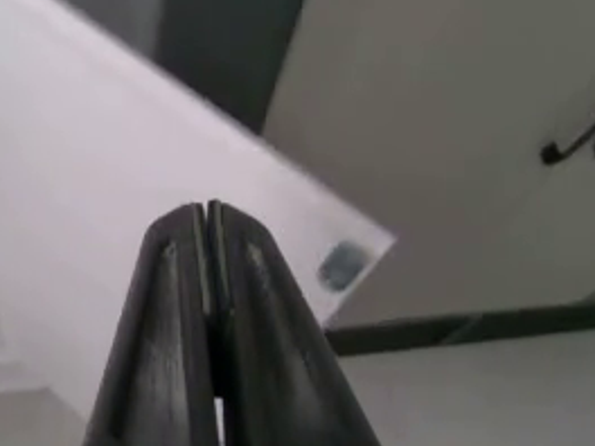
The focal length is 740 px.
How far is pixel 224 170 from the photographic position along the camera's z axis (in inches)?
11.33

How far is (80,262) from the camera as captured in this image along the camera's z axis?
477 millimetres

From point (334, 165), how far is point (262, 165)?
1.189ft

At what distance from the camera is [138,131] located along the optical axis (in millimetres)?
306

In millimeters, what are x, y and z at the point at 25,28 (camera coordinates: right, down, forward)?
(-113, -82, 297)

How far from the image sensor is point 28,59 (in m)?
0.32

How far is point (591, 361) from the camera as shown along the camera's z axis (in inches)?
53.84

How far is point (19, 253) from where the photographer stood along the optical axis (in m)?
0.55

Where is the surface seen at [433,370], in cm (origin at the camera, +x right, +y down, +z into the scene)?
(22.2, 24.9, 128.9)

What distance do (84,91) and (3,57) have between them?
5.4 cm

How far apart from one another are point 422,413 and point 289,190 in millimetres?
1057

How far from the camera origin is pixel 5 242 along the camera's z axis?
21.62 inches

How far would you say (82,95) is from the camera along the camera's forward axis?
312 millimetres

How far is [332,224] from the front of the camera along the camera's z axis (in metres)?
0.27

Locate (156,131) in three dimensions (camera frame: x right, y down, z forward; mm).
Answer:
(-58, -37, 297)
